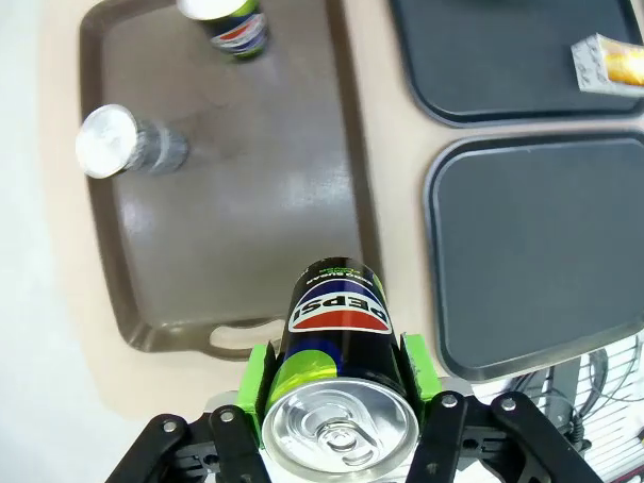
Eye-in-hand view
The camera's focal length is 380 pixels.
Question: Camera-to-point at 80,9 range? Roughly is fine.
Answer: Approximately 33cm

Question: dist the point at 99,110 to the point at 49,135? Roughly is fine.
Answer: Approximately 20cm

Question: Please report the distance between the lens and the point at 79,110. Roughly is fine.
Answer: Approximately 33cm

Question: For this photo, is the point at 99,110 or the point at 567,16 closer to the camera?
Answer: The point at 99,110

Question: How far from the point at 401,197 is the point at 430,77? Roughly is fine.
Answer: Approximately 13cm

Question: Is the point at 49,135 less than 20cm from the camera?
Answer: No

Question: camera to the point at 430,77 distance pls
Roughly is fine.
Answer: Approximately 35cm

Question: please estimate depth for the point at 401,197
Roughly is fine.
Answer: Approximately 37cm

